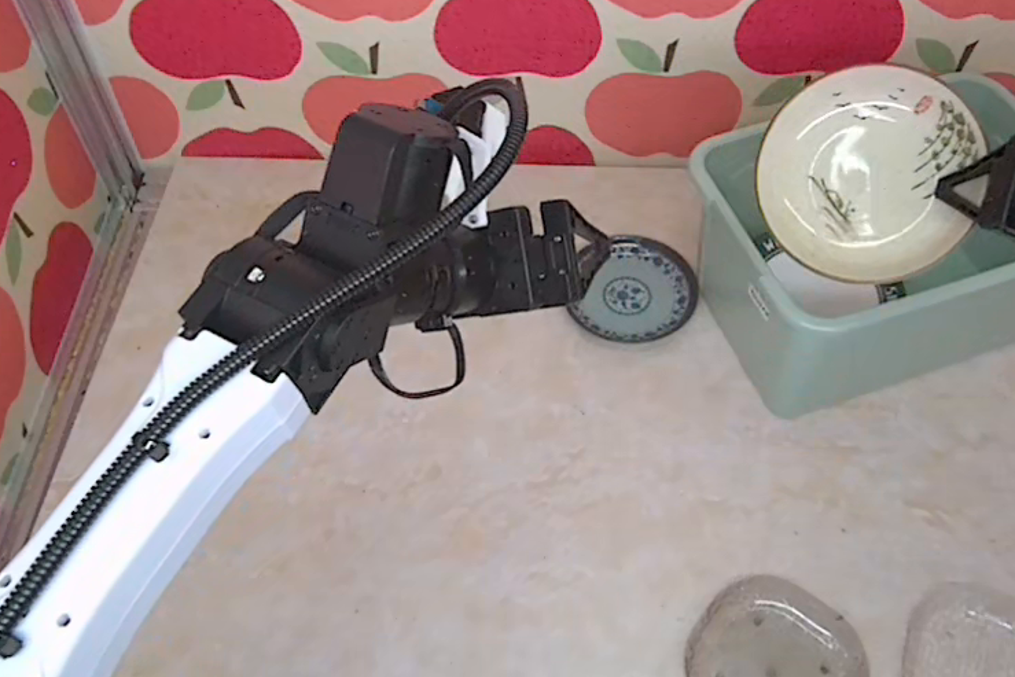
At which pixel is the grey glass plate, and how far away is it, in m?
(775, 668), 0.867 m
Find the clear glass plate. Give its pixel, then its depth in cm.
(990, 673), 85.7 cm
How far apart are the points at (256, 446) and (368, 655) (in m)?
0.46
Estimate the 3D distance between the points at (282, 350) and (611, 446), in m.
0.58
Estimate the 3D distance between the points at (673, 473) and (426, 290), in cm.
48.5
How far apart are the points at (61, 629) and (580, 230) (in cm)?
37.1
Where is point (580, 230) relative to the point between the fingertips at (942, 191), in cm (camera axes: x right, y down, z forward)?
-28.9, 3.5, -13.4
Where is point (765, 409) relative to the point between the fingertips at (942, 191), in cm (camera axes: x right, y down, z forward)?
-9.0, 20.4, 23.3
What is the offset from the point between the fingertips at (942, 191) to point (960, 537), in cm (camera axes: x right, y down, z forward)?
7.6, 31.2, 15.1
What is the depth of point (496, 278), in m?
0.63
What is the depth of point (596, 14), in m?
1.11
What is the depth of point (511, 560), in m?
0.93
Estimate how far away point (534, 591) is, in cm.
91.0
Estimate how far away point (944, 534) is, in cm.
94.4
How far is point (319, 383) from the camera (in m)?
0.50
